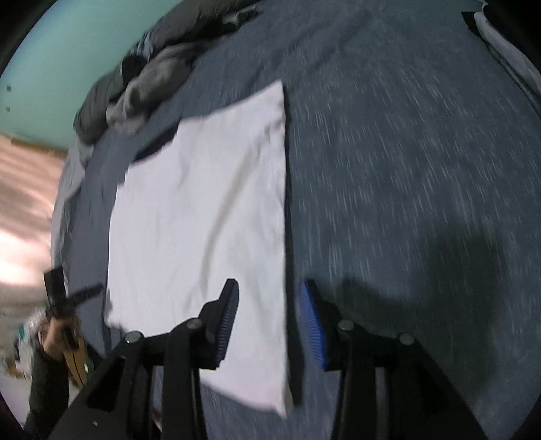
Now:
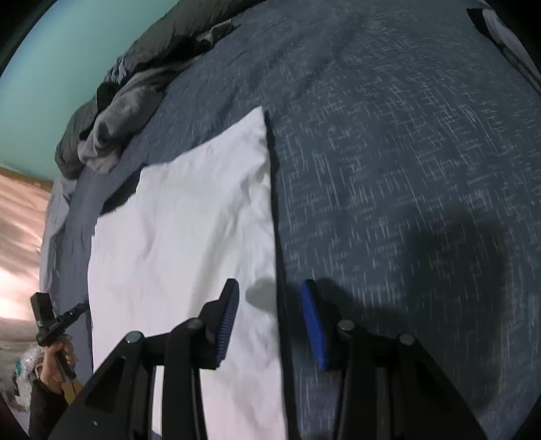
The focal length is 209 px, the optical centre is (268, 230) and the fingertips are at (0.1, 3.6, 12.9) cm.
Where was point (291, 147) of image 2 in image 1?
[301, 108]
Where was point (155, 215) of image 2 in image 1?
[191, 157]
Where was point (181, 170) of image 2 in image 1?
[214, 123]
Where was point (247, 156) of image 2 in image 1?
[269, 114]
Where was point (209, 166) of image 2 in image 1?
[238, 121]
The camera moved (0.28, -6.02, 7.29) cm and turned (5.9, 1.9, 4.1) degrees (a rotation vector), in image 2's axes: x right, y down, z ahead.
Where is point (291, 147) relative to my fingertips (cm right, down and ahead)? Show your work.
In image 1: (301, 108)
Lens distortion: too large to triangulate
Depth ≈ 18.3 cm
Right of the camera ≈ 2.2 cm
Down from the camera ≈ -7.8 cm
From the fingertips = (right, down, depth) − fingertips = (2.2, -7.8, 18.3) − (0.1, 3.6, 12.9) = (2.1, -11.4, 5.4) cm
Between the fingers? no
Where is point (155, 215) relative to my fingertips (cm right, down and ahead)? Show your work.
In image 1: (191, 157)
Lens distortion: too large to triangulate
Depth ≈ 24.5 cm
Right of the camera ≈ -14.9 cm
Down from the camera ≈ -2.0 cm
From the fingertips = (right, down, depth) − fingertips = (-14.9, -2.0, 24.5) − (0.1, 3.6, 12.9) = (-15.0, -5.6, 11.6) cm
Between the fingers? no
